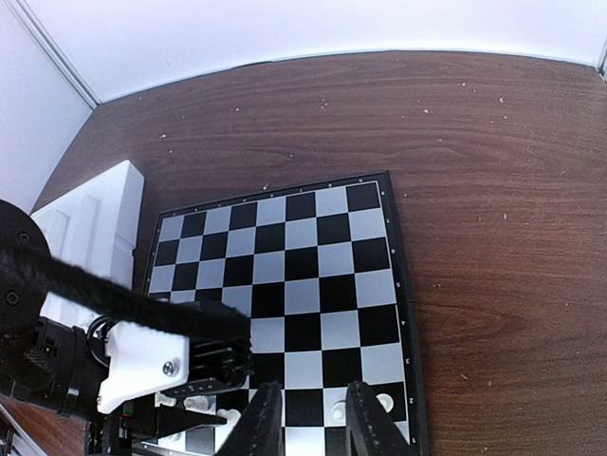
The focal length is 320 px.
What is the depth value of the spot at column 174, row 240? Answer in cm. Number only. 34.6
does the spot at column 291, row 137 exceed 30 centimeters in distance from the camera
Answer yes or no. yes
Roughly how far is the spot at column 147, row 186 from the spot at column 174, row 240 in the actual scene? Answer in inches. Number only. 5.7
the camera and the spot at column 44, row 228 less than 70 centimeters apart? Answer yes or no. yes
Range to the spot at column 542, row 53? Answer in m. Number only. 0.400
